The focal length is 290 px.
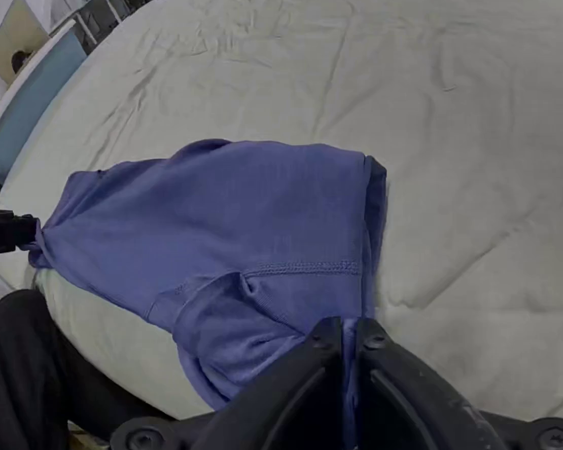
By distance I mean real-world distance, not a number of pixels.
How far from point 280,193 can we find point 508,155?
17.5cm

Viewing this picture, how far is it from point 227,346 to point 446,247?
143mm

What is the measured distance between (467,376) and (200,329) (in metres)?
0.15

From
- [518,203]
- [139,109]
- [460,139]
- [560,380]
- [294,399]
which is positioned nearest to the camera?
[294,399]

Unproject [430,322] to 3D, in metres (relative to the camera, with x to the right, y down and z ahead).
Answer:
(0.085, 0.060, 0.149)

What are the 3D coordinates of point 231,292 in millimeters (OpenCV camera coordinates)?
(-28, 37, 157)

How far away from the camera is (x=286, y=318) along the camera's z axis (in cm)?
14.4

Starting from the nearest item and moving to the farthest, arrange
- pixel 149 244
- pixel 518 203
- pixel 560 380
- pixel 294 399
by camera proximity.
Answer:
pixel 294 399
pixel 560 380
pixel 518 203
pixel 149 244

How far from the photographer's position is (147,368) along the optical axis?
0.21 metres

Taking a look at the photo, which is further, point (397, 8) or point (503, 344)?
point (397, 8)

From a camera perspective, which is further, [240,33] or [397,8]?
[240,33]

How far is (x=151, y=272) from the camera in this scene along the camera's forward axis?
0.674 feet

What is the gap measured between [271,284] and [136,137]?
323 millimetres

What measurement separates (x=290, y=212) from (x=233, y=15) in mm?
495

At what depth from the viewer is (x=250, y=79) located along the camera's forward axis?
1.051 feet

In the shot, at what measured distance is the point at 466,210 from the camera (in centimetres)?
16.6

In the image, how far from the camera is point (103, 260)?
9.28 inches

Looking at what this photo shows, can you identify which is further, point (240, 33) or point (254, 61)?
point (240, 33)

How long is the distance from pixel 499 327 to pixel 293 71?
31.6 centimetres

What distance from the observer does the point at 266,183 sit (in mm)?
179

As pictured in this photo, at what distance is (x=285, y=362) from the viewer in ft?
0.28

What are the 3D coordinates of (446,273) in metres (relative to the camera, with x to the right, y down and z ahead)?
(0.099, 0.033, 0.156)

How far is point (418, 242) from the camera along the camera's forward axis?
17.1 cm
